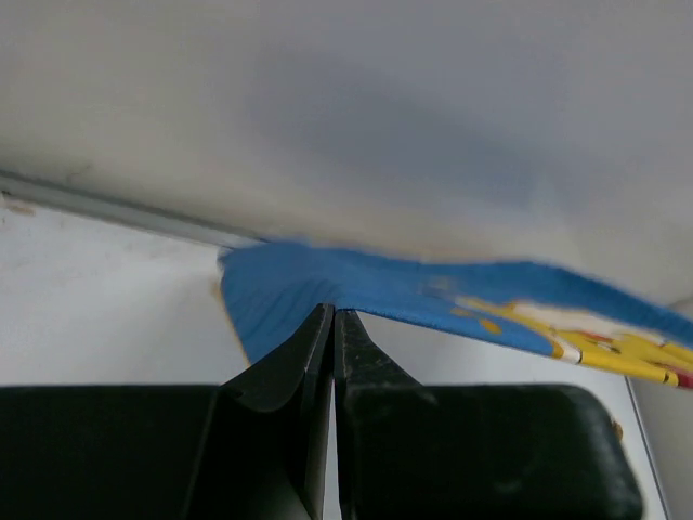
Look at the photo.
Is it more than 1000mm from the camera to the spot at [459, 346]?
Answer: no
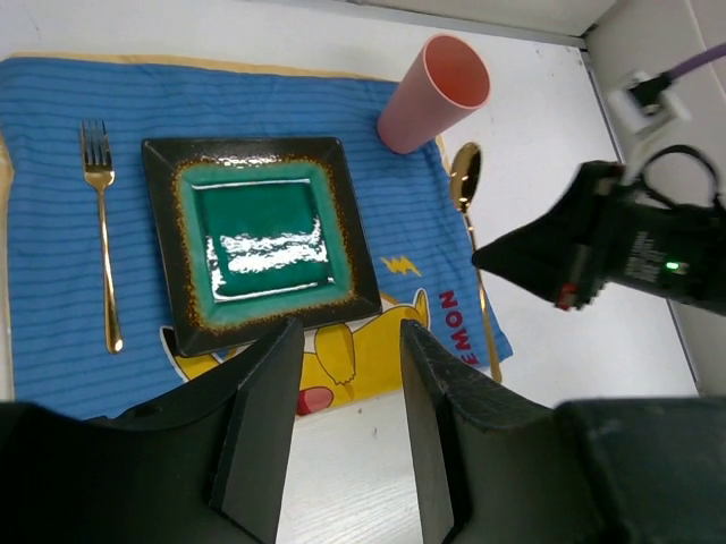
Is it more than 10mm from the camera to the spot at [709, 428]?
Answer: yes
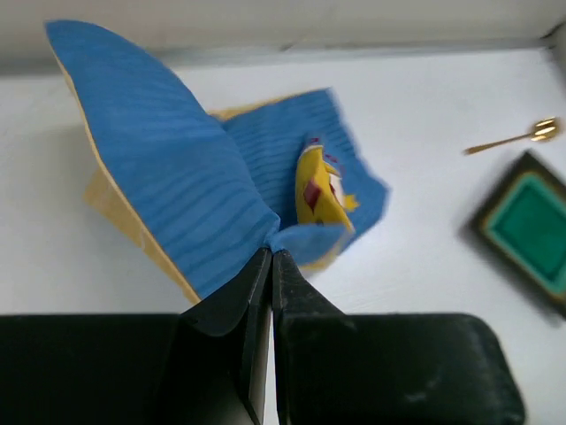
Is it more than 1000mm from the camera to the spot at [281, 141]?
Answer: no
